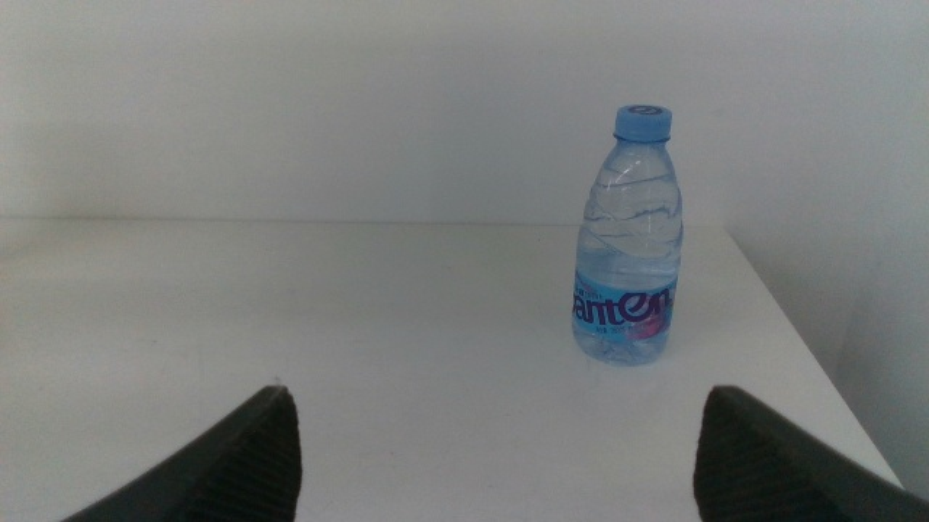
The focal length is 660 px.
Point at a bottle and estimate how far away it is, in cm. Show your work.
Location: (630, 234)
Opposite edges: (618, 364), (641, 106)
Apparent span = sqrt((641 - 618)**2 + (364 - 106)**2) = 259 px
Real span ~ 16.9 cm
Distance = focal length * real span / apparent span = 660 * 16.9 / 259 = 43.1 cm
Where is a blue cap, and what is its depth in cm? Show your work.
Location: (643, 121)
Opposite edges: (615, 121), (669, 126)
Apparent span = sqrt((669 - 615)**2 + (126 - 121)**2) = 54 px
Real span ~ 3.0 cm
Distance = focal length * real span / apparent span = 660 * 3.0 / 54 = 36.7 cm
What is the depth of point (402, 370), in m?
0.444
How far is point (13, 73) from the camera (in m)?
0.608
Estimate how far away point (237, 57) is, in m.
0.589
